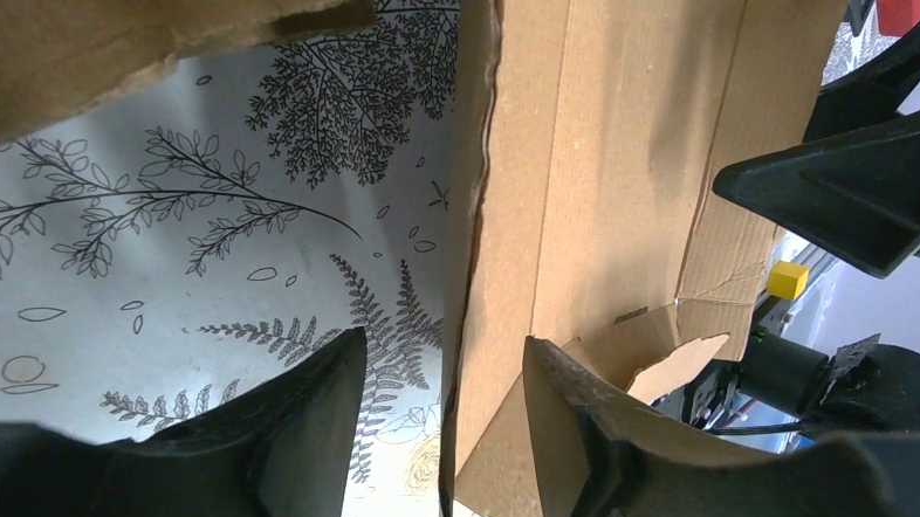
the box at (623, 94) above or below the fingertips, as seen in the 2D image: Above.
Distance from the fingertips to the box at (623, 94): 14.6cm.
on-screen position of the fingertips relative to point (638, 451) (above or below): Above.
